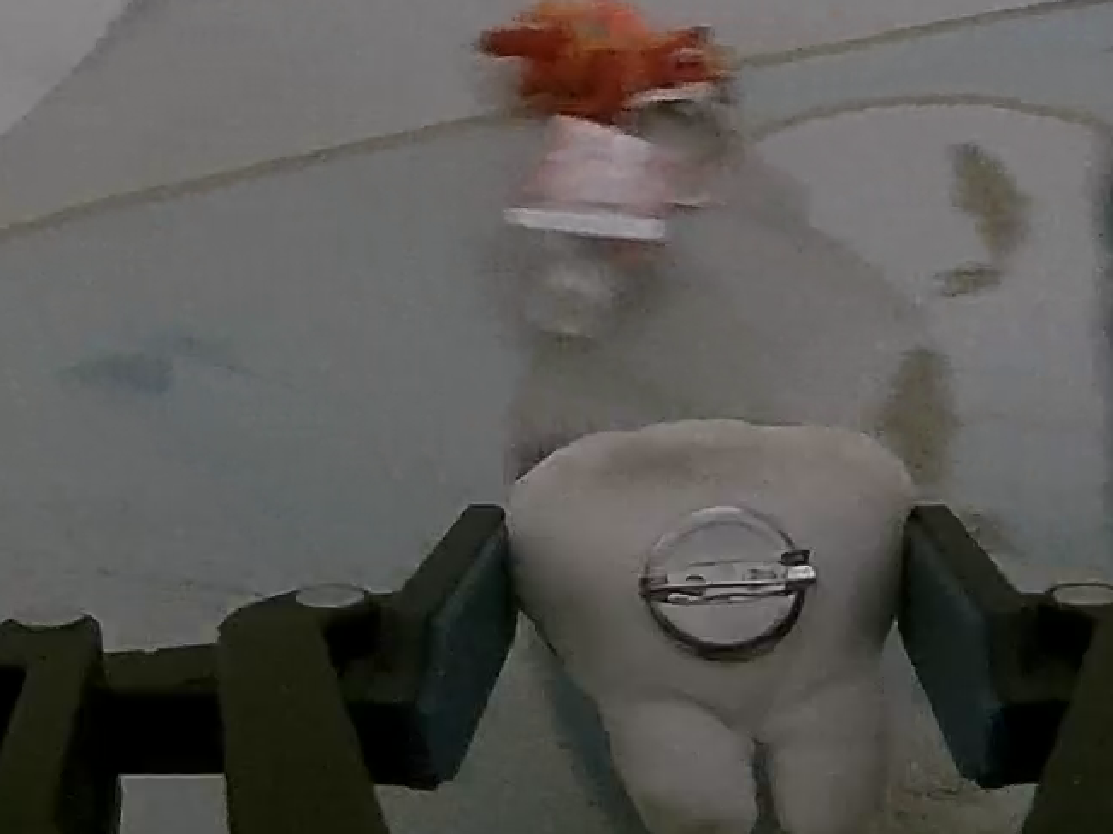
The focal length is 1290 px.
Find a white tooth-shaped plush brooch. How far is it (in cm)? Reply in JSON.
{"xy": [713, 597], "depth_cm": 14.2}
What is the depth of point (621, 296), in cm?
26.6
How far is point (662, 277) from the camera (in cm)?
27.2
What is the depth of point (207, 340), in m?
0.236
